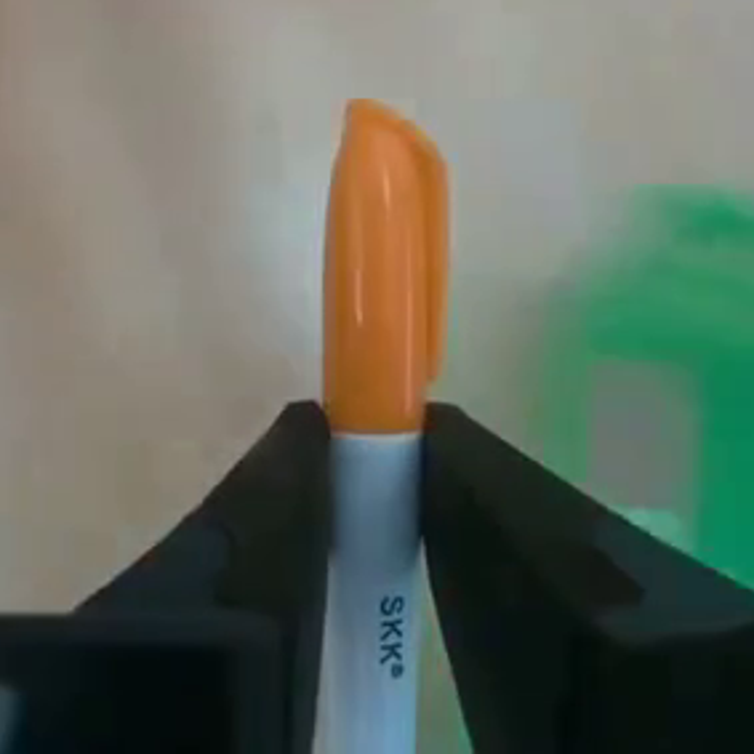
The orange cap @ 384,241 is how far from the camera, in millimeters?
Close to 96mm.

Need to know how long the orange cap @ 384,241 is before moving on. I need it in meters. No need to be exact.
About 0.04m, I think.

